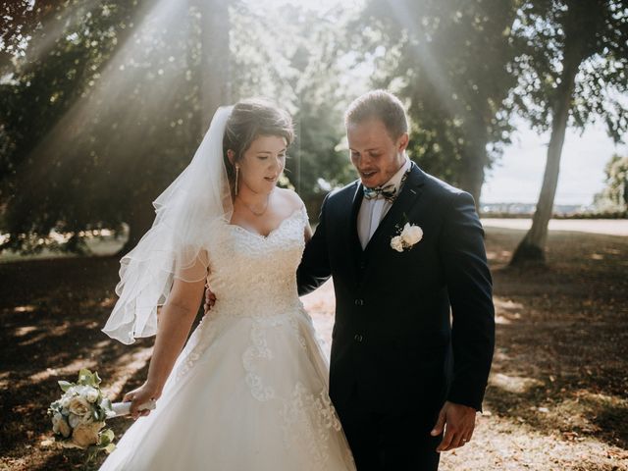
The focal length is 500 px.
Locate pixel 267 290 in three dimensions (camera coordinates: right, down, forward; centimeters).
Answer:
(-28, 34, 305)

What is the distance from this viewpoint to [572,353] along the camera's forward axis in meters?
7.20

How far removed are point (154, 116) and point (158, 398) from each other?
9942 millimetres

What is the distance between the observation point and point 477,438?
480 centimetres

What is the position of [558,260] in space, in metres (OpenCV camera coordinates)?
(7.83, 0.80, 16.02)

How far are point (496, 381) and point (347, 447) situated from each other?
4.07 m

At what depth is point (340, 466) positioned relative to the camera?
8.95 feet

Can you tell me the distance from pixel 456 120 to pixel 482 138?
1.09 metres

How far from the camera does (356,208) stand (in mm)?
2943

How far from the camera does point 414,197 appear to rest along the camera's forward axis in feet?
8.89

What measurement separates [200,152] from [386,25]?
12.9 m

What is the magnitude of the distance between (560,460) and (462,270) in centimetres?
290

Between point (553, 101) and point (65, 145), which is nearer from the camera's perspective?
point (65, 145)

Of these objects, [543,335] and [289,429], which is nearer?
[289,429]

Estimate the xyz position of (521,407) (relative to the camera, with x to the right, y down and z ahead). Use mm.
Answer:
(2253, 1870, 5438)

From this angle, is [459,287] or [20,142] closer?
[459,287]

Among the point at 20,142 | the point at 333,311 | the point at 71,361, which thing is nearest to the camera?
the point at 71,361

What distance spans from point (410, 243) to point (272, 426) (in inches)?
47.5

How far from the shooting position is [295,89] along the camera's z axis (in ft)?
54.5

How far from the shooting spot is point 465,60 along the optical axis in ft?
45.2

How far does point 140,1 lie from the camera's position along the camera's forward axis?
347 inches

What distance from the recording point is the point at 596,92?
14.5 meters

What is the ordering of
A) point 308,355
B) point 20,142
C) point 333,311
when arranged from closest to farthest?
point 308,355 < point 333,311 < point 20,142
